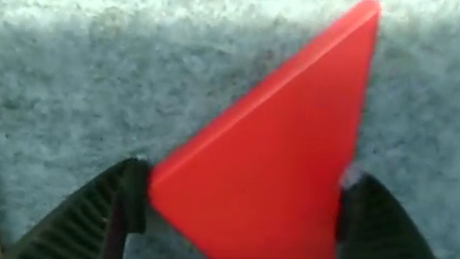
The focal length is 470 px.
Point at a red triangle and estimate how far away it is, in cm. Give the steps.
Location: (248, 189)
Endpoints: (191, 139), (343, 169)
Size in pixels = √((343 - 191)² + (169 - 139)²) = 155 px
Actual size ≈ 3.6 cm
Distance = focal length × actual size / size in pixels = 470 × 3.6 / 155 = 10.9 cm
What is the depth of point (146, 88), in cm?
11.2
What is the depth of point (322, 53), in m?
0.099
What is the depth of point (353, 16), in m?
0.101
